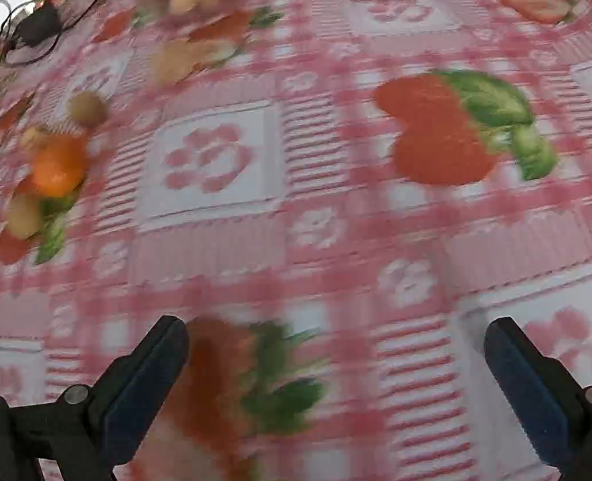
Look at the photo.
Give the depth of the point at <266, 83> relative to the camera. I'd estimate 18.6 cm.
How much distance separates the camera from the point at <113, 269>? Roughly 14.7 cm from the viewpoint.
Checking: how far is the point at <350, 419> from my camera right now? About 10.4 cm from the camera.
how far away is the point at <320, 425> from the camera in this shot The depth is 10.5 cm.
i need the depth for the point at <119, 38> 27.4 cm from the camera.
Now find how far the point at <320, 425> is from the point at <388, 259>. I'd say 6.4 cm.
